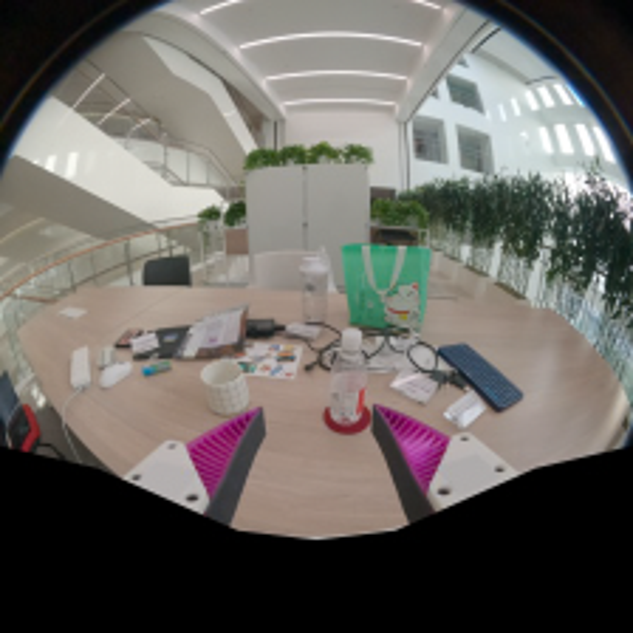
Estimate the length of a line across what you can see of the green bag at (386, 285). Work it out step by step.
Actual span ~ 23.5 cm
Opposite edges: (346, 285), (425, 285)
Span in the image = 425 - 346 = 79 px
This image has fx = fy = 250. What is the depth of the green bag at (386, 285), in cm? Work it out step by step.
Depth = focal length * actual span / span in the image = 250 * 23.5 / 79 = 74.4 cm
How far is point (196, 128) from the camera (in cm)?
367.5
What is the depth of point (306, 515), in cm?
24.4
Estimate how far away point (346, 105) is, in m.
5.481
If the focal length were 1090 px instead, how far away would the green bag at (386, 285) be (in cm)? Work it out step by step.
Depth = focal length * actual span / span in the image = 1090 * 23.5 / 79 = 324.2 cm
